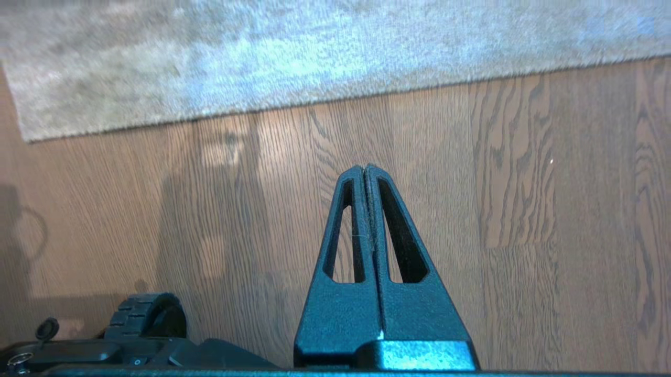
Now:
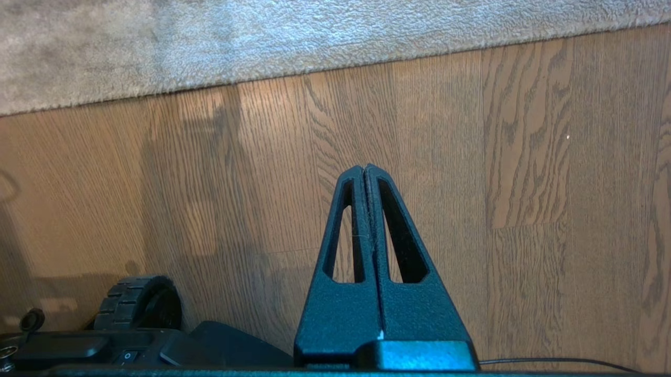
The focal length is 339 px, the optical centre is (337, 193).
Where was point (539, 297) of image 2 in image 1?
[535, 317]
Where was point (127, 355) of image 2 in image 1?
[136, 361]
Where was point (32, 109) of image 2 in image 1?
[63, 135]
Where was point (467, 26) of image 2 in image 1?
[454, 64]
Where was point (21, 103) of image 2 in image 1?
[53, 130]
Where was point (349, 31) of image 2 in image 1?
[349, 68]
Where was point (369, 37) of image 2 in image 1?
[367, 73]
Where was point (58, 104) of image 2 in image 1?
[86, 131]
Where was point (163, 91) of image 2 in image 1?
[182, 119]
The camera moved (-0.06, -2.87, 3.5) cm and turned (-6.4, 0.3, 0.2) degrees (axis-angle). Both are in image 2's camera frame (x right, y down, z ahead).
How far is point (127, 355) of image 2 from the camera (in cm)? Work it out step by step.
In image 1: (136, 361)
Lens distortion: small
Corrected for the turn = (136, 361) rotated by (6.4, -0.3, -0.2) degrees = (144, 317)
Parallax in y = 317 − 355 = -38 px
Pixels from centre = 317 − 193 = 124 px
Depth = (focal length × move down − pixels from centre × move ahead) ÷ parallax = (339 × (-2.87) − 124 × 3.5) ÷ (-38) = (-972.93 − 434) ÷ (-38) = -1406.93 ÷ (-38) = 37.0 cm
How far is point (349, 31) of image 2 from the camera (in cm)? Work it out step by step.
In image 1: (349, 68)
Lens distortion: small
Corrected for the turn = (349, 68) rotated by (6.4, -0.3, -0.2) degrees = (347, 23)
Parallax in y = 23 − 31 = -8 px, too small to triangulate
Depth by eye ≈ 45.8 cm
